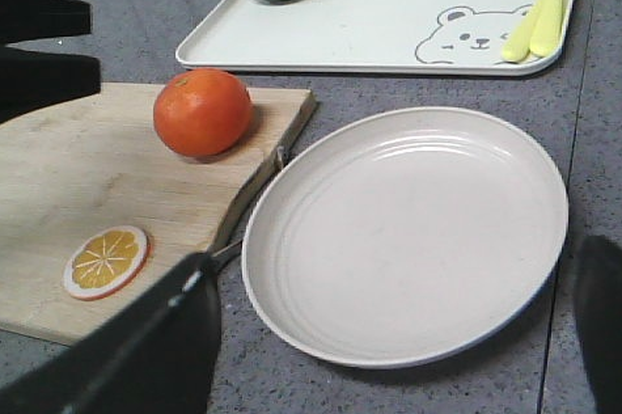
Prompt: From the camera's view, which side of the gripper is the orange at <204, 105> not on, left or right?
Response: right

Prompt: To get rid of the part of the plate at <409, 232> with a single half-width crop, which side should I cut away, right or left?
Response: right

